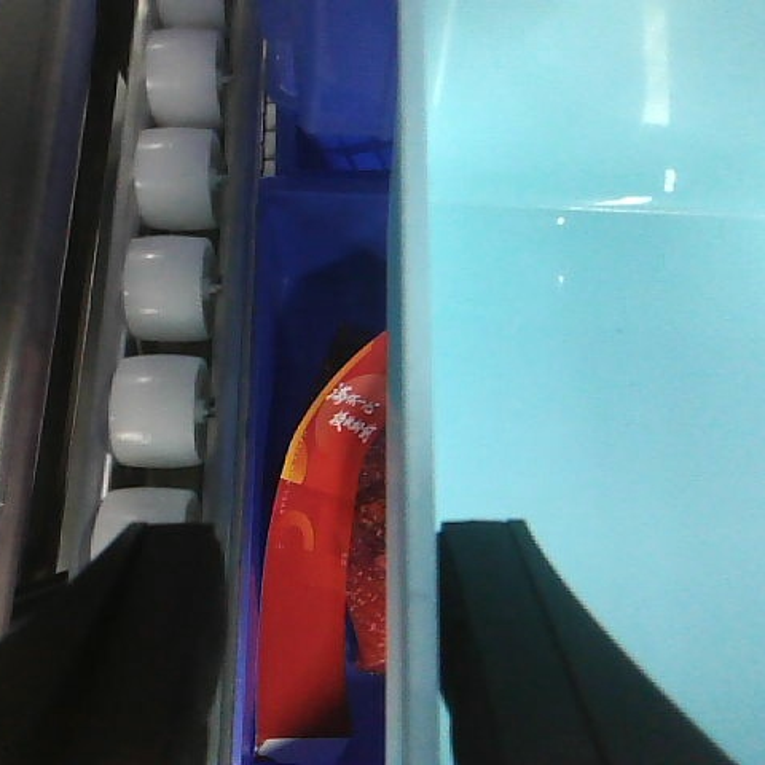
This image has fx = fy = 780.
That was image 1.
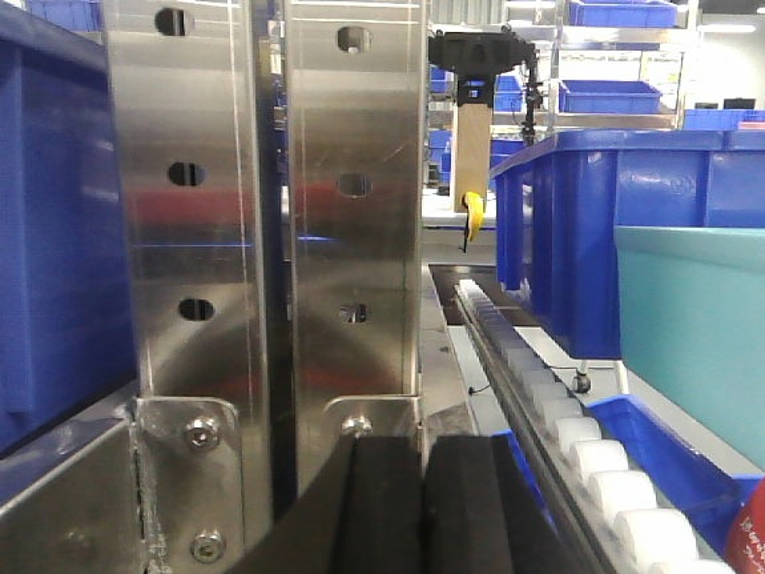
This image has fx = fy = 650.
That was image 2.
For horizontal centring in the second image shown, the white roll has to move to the left.
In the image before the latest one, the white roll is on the left.
